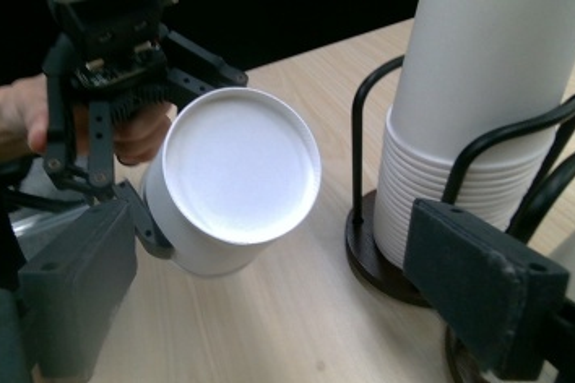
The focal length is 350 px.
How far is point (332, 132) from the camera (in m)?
0.37
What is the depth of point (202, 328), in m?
0.25
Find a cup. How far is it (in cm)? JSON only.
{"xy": [234, 171], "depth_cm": 11.5}
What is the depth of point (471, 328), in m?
0.07
